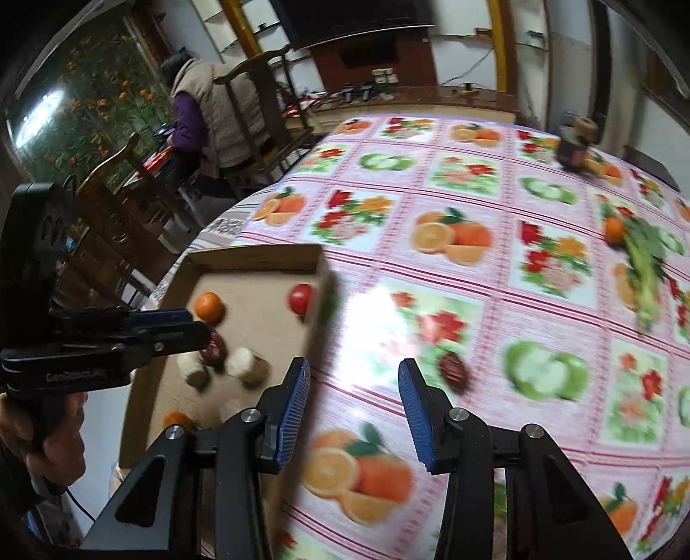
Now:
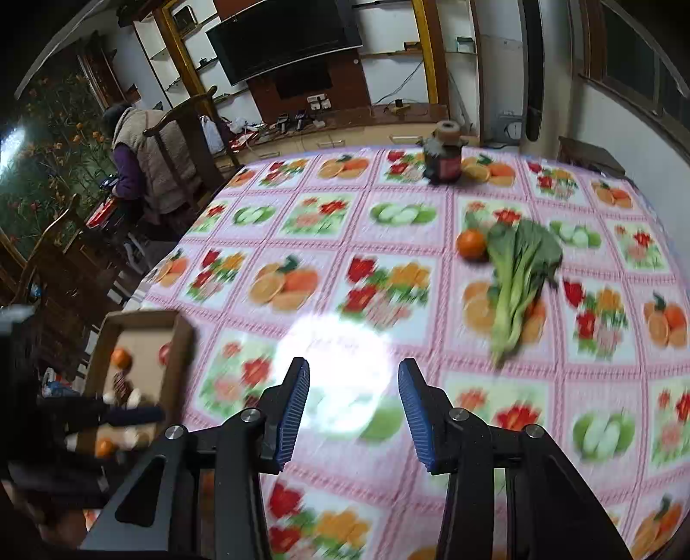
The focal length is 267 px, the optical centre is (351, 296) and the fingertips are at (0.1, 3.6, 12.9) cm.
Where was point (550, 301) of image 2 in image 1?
[661, 290]
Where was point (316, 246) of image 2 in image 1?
[477, 203]
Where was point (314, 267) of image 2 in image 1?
[482, 223]
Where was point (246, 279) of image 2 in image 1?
[398, 225]
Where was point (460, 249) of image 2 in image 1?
[607, 233]
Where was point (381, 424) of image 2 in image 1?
[571, 383]
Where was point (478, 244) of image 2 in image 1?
[620, 232]
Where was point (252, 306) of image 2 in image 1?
[417, 254]
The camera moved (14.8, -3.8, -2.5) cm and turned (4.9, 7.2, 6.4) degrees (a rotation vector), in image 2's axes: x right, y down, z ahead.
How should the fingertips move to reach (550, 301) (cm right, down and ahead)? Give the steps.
Same point in image 1: (661, 290)
Lens distortion: too large to triangulate
Depth by eye: about 21.7 cm
Right of the camera: about 20.3 cm
Down from the camera: about 0.5 cm
From the fingertips = (right, down, depth) - fingertips = (20.3, 0.5, 21.7) - (0.1, 3.6, 12.9) = (20.2, -3.1, 8.8) cm
Between the fingers? no
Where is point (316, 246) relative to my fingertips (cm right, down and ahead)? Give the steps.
Same point in image 1: (477, 203)
Lens distortion: too large to triangulate
Depth by eye: about 33.1 cm
Right of the camera: about -4.5 cm
Down from the camera: about -6.4 cm
From the fingertips = (right, down, depth) - fingertips = (-4.5, -6.4, 33.1) - (0.1, 3.6, 12.9) = (-4.6, -10.0, 20.2) cm
Between the fingers? no
